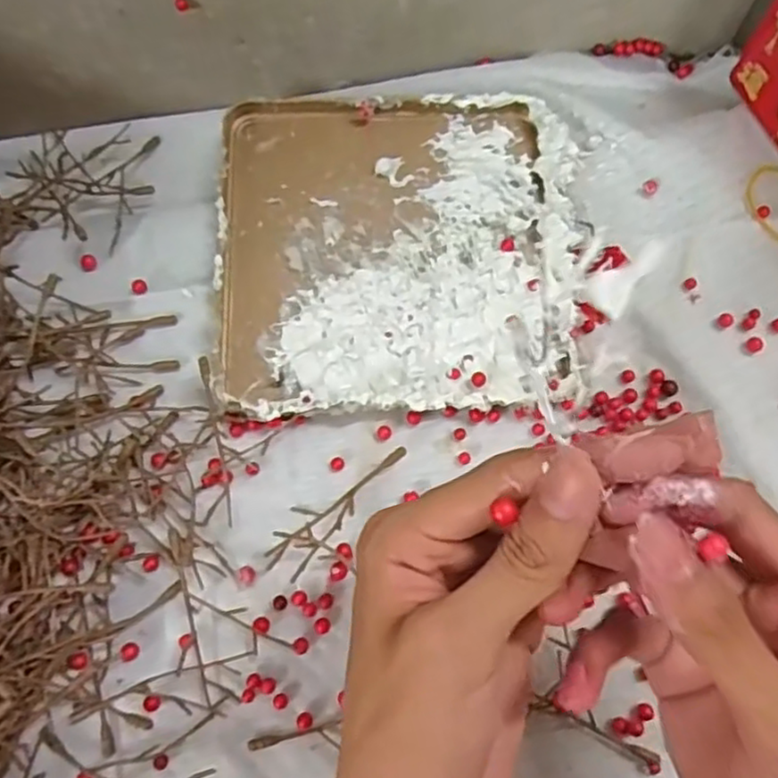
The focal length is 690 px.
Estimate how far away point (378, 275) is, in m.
0.371
